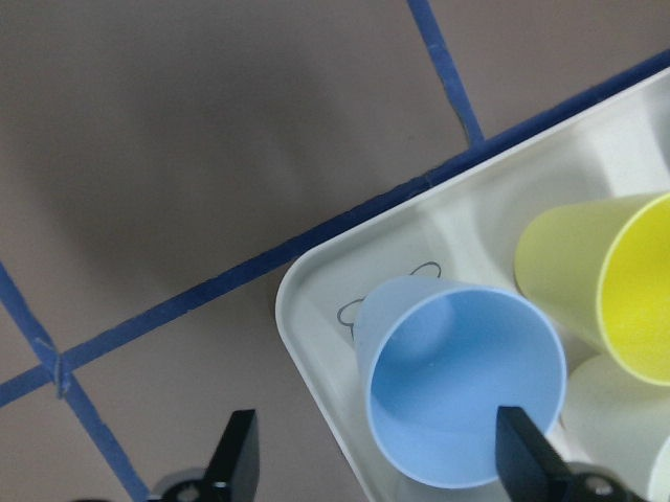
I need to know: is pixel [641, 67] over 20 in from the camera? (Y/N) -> N
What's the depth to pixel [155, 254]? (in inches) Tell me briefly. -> Depth: 9.4 in.
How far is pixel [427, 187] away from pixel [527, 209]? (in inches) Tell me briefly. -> Estimated: 2.2 in.
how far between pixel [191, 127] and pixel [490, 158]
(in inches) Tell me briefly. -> It's about 5.9 in.
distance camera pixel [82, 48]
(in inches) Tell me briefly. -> I'd estimate 8.6 in.
